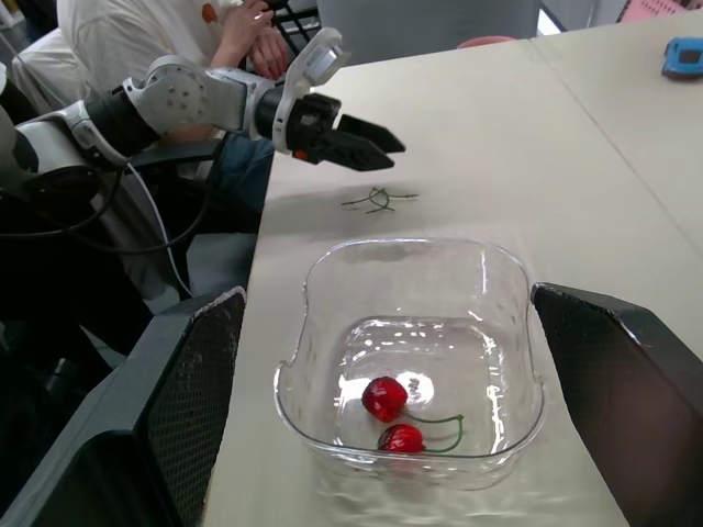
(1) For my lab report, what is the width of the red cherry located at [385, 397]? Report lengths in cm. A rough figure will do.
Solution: about 3cm
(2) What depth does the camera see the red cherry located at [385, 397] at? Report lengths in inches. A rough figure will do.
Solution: about 11in
